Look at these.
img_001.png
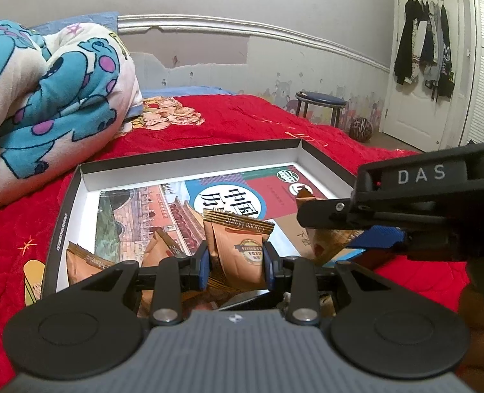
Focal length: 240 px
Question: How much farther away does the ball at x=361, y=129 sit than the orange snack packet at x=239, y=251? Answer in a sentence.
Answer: From the camera, the ball at x=361, y=129 is more distant than the orange snack packet at x=239, y=251 by 1855 mm.

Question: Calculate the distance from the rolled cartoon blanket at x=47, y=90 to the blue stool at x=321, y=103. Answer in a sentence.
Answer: A straight line from the rolled cartoon blanket at x=47, y=90 to the blue stool at x=321, y=103 would be 1208 mm long.

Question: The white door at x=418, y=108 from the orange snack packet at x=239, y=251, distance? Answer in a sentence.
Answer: Measured point to point, the white door at x=418, y=108 and the orange snack packet at x=239, y=251 are 2900 mm apart.

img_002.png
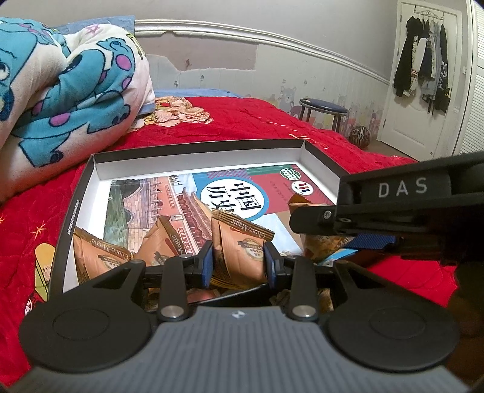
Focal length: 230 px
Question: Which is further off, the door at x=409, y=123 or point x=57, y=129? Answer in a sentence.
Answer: Between the door at x=409, y=123 and point x=57, y=129, the object deeper in the scene is the door at x=409, y=123.

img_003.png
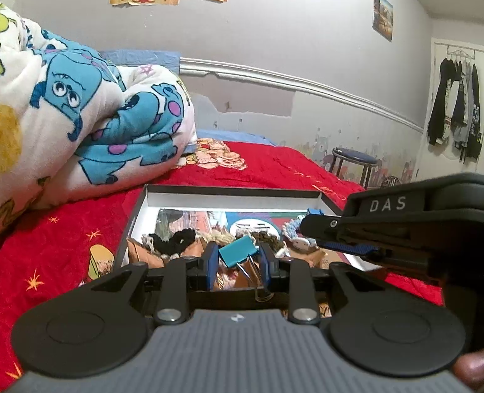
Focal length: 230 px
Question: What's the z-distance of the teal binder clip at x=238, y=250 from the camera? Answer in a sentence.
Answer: Looking through the camera, the teal binder clip at x=238, y=250 is about 153 mm away.

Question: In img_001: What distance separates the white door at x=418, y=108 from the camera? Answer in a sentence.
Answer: Relative to the camera, the white door at x=418, y=108 sits at a depth of 1992 mm.

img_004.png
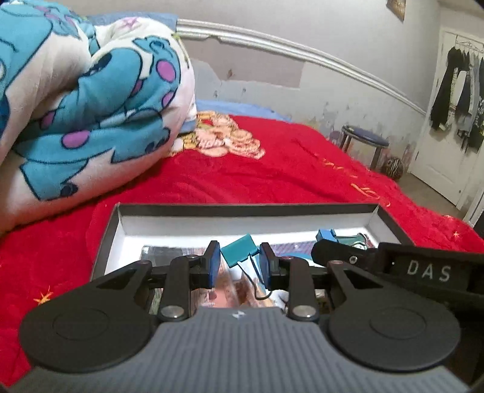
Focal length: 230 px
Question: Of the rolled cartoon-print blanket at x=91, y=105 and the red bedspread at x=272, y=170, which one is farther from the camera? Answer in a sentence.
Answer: Of the red bedspread at x=272, y=170 and the rolled cartoon-print blanket at x=91, y=105, the one with the larger depth is the red bedspread.

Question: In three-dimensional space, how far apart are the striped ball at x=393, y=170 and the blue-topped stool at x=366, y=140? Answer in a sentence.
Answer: A straight line from the striped ball at x=393, y=170 to the blue-topped stool at x=366, y=140 would be 1092 mm long.

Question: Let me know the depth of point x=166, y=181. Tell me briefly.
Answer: The range from the camera to point x=166, y=181 is 308 mm.

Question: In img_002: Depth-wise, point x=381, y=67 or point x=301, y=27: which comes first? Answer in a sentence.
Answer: Between point x=301, y=27 and point x=381, y=67, the nearer to the camera turns out to be point x=301, y=27.

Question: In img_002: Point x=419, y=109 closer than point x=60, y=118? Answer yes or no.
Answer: No

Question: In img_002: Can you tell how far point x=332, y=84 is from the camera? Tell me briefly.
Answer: Looking through the camera, point x=332, y=84 is about 1620 mm away.

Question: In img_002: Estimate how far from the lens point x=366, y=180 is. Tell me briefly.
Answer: Point x=366, y=180 appears at a camera distance of 82 mm.

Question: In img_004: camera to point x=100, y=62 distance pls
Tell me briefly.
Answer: Point x=100, y=62 is at a depth of 207 mm.

